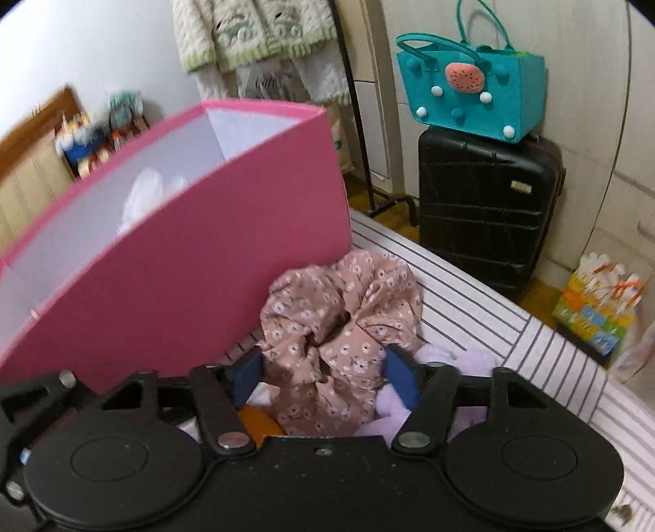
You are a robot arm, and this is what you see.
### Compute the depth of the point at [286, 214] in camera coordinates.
6.5in

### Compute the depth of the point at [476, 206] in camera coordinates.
25.6in

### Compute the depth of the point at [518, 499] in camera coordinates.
1.3in

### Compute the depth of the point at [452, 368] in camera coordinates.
3.6in

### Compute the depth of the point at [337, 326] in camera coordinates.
6.3in

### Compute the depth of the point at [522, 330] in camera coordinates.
6.3in

